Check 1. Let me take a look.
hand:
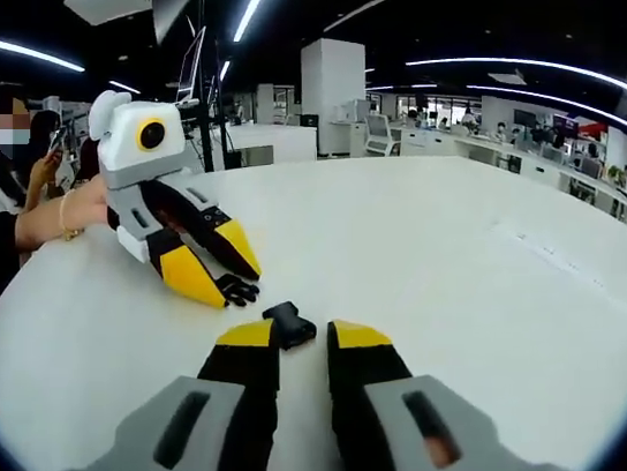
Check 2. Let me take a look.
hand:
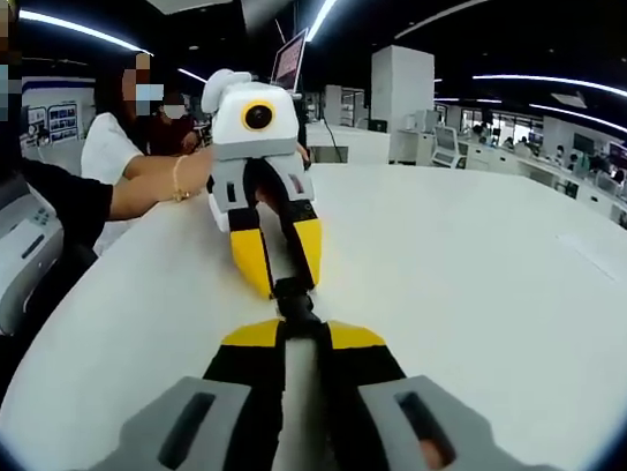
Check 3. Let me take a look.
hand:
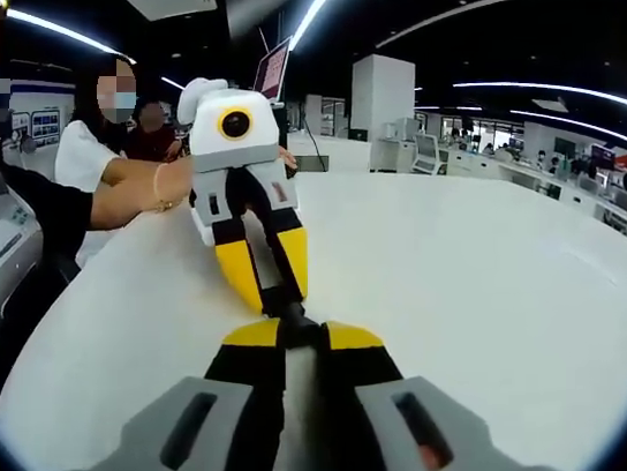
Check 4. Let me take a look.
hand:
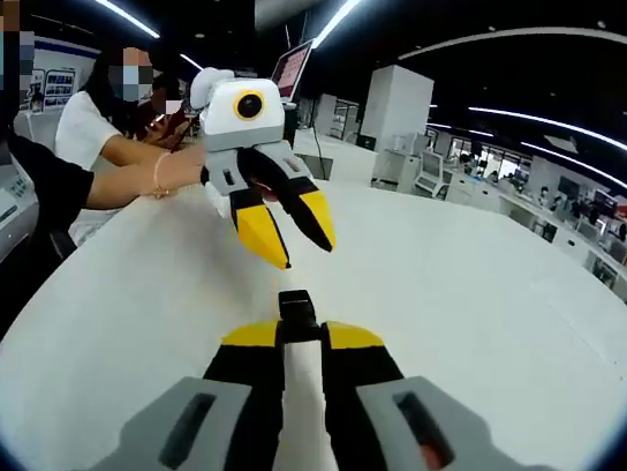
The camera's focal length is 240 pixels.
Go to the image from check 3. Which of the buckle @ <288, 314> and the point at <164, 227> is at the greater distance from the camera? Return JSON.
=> {"result": "point at <164, 227>"}
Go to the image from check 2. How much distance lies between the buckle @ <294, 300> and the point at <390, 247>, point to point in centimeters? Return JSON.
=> {"result_cm": 11.7}
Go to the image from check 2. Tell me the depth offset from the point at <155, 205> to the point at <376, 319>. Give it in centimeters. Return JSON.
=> {"result_cm": -17.2}
